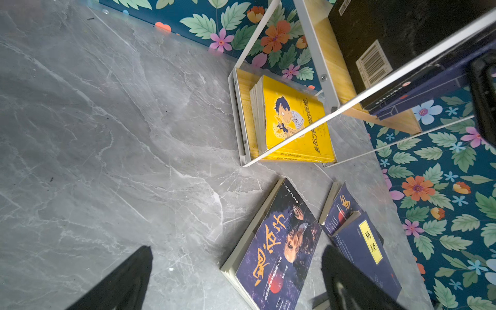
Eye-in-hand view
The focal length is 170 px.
1. Robot self-check: advance 0.2 m in gripper direction; still short of the yellow cartoon-boy book near (292, 118)? True or false?
True
2. Determine whether the black-backed book near (376, 40) is within 0.4 m of the end-effector fingertips. True or false?
True
3. How far must the arm move sideways so the gripper is aligned with the yellow cartoon-boy book near (292, 118)?
Approximately 0.122 m right.
